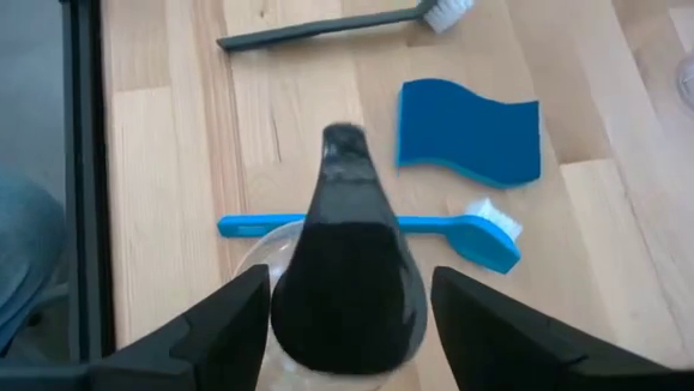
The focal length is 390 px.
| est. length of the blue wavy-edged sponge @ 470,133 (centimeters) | 10.6 |
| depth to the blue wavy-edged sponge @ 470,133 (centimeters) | 28.6 |
